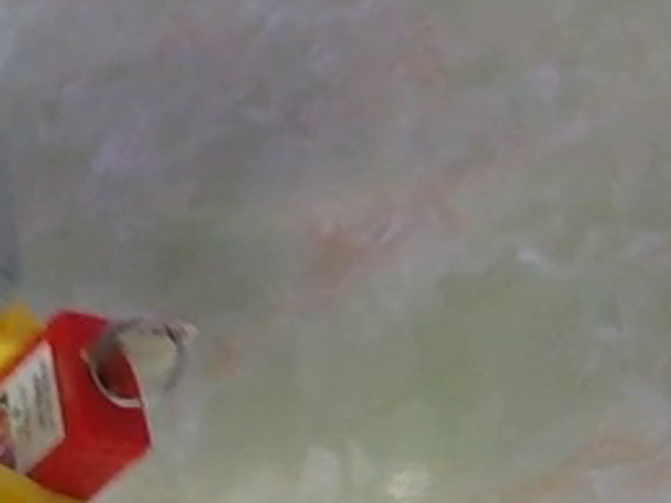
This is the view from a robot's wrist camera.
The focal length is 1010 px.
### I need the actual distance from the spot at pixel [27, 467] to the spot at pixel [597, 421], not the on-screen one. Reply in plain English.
The distance of the spot at pixel [27, 467] from the spot at pixel [597, 421] is about 14.2 centimeters.

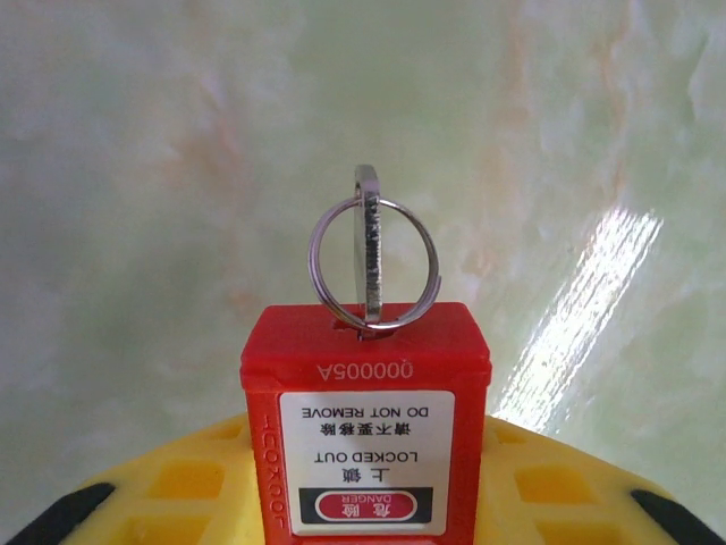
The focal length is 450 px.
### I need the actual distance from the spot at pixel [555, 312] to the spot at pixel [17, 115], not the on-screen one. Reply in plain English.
The distance of the spot at pixel [555, 312] from the spot at pixel [17, 115] is about 18.7 centimeters.

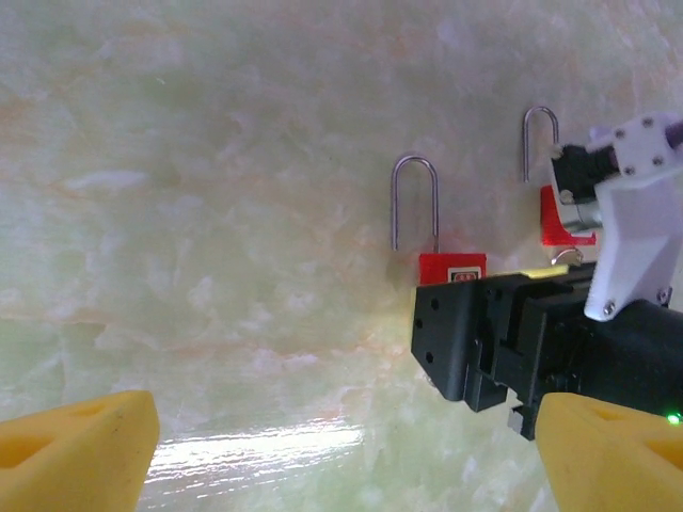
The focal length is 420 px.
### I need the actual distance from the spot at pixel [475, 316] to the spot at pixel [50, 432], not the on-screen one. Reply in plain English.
The distance of the spot at pixel [475, 316] from the spot at pixel [50, 432] is about 15.8 centimeters.

